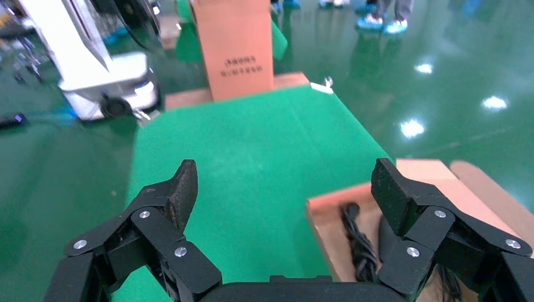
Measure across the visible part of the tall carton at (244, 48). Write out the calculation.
Physical span ≈ 40.5 cm
Endpoints: (202, 50), (271, 47)
Span in pixels = √((271 − 202)² + (50 − 47)²) = 69 px
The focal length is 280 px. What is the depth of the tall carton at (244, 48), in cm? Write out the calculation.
Depth = focal length × physical span ÷ span in pixels = 280 × 40.5 ÷ 69 = 164.3 cm
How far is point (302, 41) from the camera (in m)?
2.906
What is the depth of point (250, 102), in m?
0.837
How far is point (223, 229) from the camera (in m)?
0.518
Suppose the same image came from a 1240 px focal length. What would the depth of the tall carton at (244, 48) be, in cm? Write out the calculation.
Depth = focal length × physical span ÷ span in pixels = 1240 × 40.5 ÷ 69 = 727.8 cm
